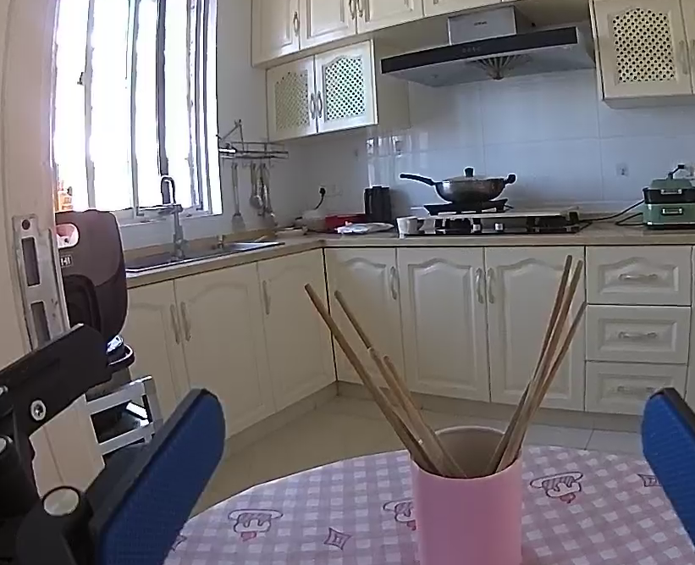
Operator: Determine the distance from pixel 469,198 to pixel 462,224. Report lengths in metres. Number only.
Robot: 0.13
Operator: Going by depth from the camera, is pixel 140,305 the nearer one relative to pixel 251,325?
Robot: Yes
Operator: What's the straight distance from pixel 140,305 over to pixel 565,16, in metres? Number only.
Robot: 2.06
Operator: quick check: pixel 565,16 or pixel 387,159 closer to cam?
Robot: pixel 565,16
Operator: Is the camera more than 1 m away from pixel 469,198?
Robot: Yes
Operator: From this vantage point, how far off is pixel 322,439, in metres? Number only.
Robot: 2.11
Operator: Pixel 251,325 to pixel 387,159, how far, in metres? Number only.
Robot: 1.24
